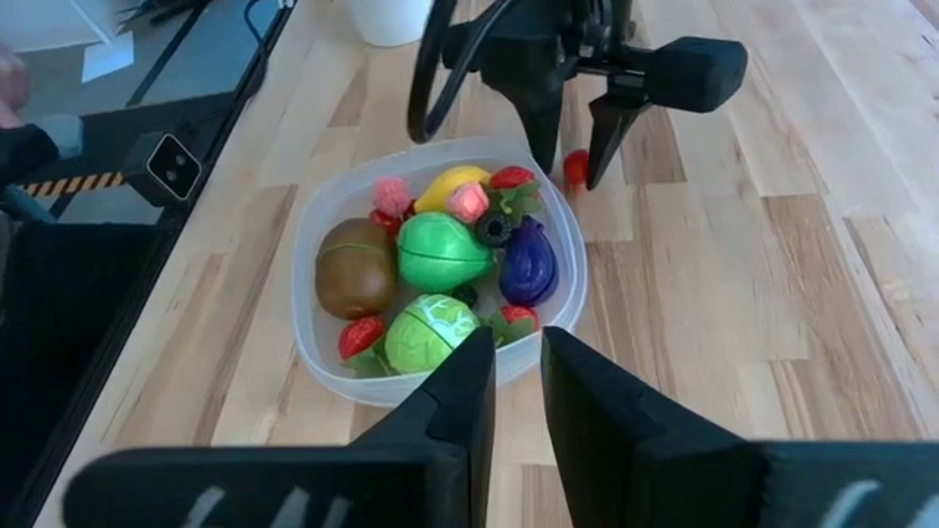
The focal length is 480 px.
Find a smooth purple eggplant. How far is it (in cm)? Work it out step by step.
Pixel: (530, 266)
Opposite edges: (522, 305), (541, 227)
Size in the image = sqrt((541 - 522)^2 + (305 - 227)^2) = 80 px
Real size: about 5.0 cm
Depth = focal length * real size / size in the image = 480 * 5.0 / 80 = 30.0 cm
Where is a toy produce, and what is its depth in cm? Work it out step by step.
Pixel: (435, 323)
Opposite edges: (392, 367), (457, 301)
Size in the image = sqrt((457 - 392)^2 + (367 - 301)^2) = 93 px
Real size: about 5.0 cm
Depth = focal length * real size / size in the image = 480 * 5.0 / 93 = 25.8 cm
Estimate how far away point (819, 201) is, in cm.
31.5
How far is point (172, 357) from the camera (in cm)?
32.6
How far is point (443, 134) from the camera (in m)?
0.414
